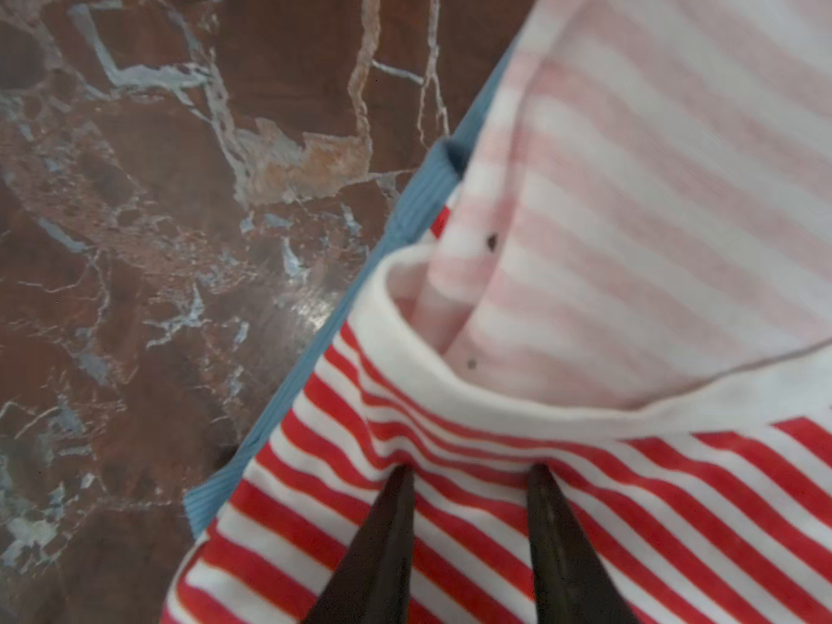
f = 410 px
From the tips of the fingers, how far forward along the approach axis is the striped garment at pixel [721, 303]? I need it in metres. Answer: 0.007 metres
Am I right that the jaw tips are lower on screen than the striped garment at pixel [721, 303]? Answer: yes
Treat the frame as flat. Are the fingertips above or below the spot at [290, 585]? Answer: above
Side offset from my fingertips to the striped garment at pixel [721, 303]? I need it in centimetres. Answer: 5.1 centimetres right
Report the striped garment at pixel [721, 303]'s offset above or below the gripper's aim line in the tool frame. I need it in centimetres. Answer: 4.4 centimetres up
